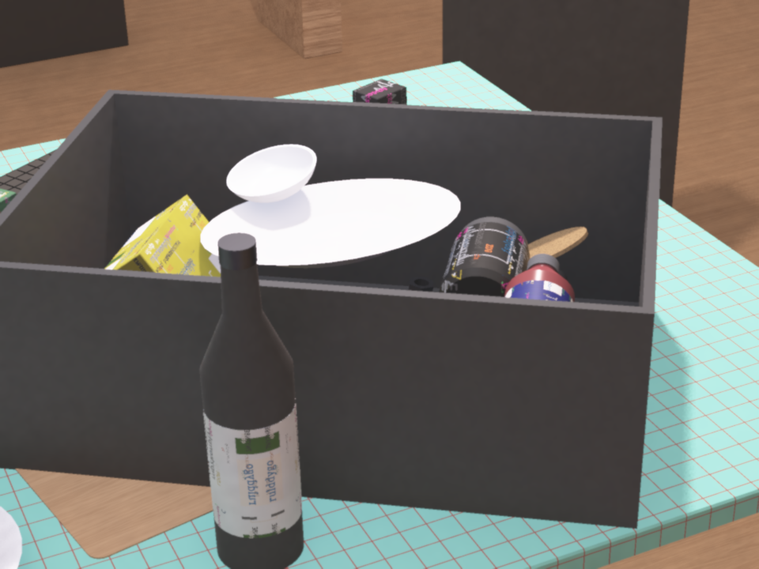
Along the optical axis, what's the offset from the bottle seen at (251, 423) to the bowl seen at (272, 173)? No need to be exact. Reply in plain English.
The additional distance from the camera to the bowl seen at (272, 173), beyond the bottle seen at (251, 423), is 0.4 metres.
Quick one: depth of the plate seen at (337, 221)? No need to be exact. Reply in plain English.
The z-distance from the camera to the plate seen at (337, 221) is 1.5 metres.
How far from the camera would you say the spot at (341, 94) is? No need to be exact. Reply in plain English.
From the viewpoint of this photo, the spot at (341, 94) is 2.2 metres away.
